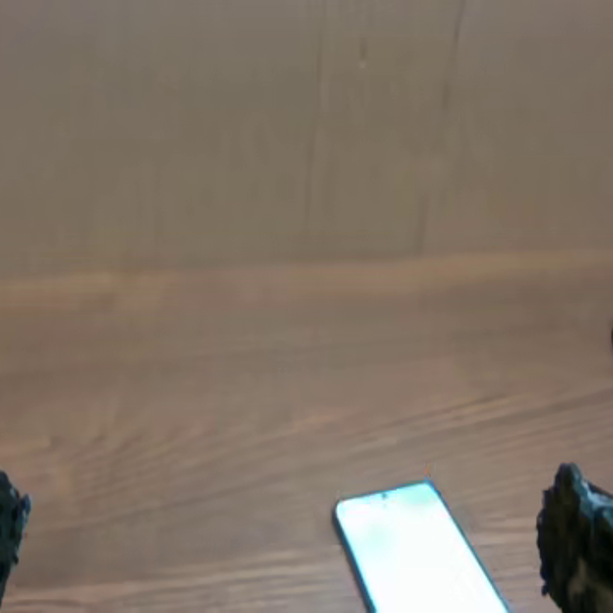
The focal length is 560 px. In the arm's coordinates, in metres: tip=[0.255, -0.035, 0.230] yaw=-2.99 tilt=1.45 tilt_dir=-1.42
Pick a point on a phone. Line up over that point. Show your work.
Phone: pixel (418, 547)
Going straight down, the gripper lands: below the picture
Gap right in the picture ≈ 0.094 m
Gap up in the picture ≈ 0.149 m
Picture right, in the arm's axes = (cos(yaw), sin(yaw)) = (cos(-2.99), sin(-2.99)) = (-0.989, -0.151)
Picture up, in the arm's axes = (-sin(yaw), cos(yaw)) = (0.151, -0.989)
Move = gap right × picture right + gap up × picture up = 0.094 × (-0.989, -0.151) + 0.149 × (0.151, -0.989) = (-0.070, -0.162) m
Target = tip + move = (0.255, -0.035) + (-0.070, -0.162) = (0.185, -0.197) m
Length of the move = √((-0.070)² + (-0.162)²) = 0.176 m
Lined up before the move (within 0.02 m)? 0.176 ≥ 0.02, so no
